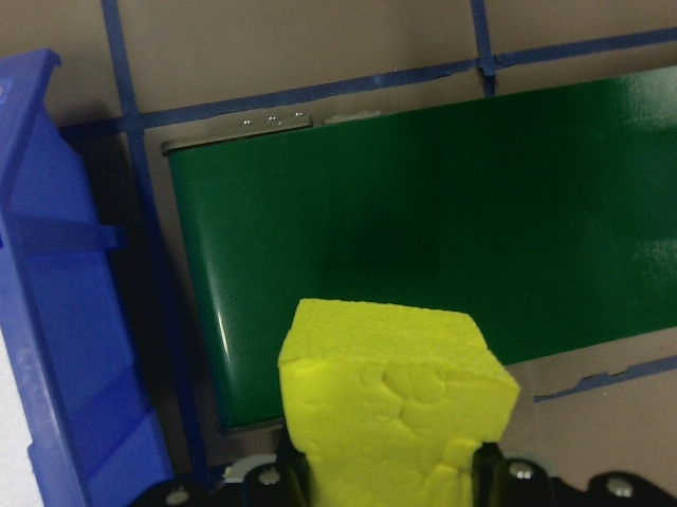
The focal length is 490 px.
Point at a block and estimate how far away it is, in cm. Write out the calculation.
Pixel: (392, 392)
Opposite edges: (282, 402), (515, 402)
Size in the image = 515 − 282 = 233 px
Physical size ≈ 6.3 cm
Depth = focal length × physical size / size in the image = 490 × 6.3 / 233 = 13.2 cm
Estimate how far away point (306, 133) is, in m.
0.261
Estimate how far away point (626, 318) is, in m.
0.283
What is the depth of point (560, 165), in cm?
27.6
